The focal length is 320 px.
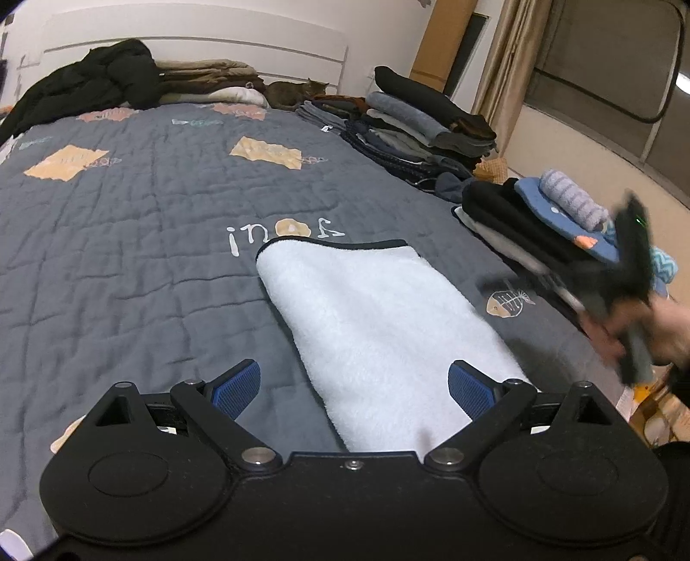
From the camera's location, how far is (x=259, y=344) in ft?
0.978

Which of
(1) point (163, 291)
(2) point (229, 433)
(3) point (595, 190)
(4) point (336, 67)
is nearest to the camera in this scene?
(2) point (229, 433)

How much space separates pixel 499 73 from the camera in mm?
1344

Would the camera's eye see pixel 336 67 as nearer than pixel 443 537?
No

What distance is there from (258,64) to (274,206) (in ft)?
4.373

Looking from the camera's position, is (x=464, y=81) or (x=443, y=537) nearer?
(x=443, y=537)

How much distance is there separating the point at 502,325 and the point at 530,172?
145.5 cm

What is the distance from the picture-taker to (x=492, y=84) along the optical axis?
4.643 ft

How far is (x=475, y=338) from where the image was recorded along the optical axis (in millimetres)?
314

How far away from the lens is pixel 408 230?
2.009 feet

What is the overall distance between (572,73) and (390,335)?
195.3 centimetres

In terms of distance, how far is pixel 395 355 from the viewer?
0.822ft

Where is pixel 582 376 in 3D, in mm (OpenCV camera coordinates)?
(354, 142, 393)

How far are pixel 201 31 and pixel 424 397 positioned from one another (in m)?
1.742

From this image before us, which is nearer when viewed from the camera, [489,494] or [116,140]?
[489,494]

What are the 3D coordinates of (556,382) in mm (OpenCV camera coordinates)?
(283, 136, 370)

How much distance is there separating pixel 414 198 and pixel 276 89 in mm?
1067

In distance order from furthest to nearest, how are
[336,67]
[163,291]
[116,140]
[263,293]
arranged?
[336,67] > [116,140] > [263,293] > [163,291]

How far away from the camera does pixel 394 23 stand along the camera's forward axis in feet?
5.184

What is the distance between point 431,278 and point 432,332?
102mm

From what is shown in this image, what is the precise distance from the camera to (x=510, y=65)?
4.200 ft

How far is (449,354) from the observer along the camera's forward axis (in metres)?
0.285

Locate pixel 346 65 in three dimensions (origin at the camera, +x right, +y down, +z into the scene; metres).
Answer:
(-0.042, -1.335, 1.637)
